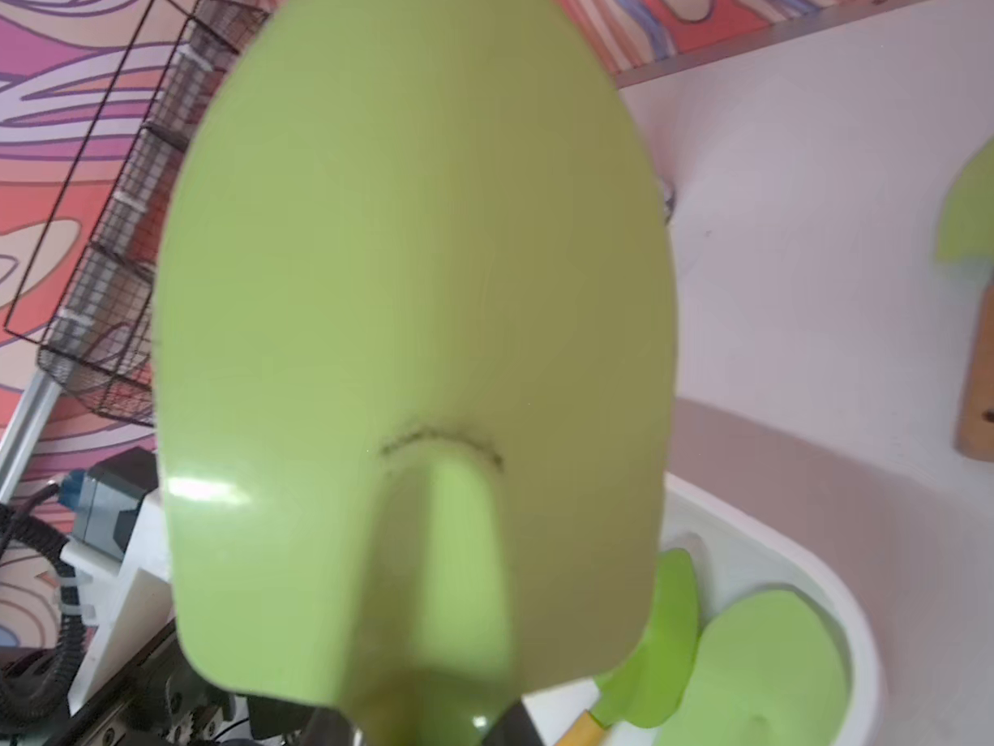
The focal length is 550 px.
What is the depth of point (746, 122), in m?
0.440
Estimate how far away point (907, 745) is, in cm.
24.0
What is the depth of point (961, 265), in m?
0.291
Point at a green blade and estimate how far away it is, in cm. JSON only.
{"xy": [640, 688], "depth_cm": 32.7}
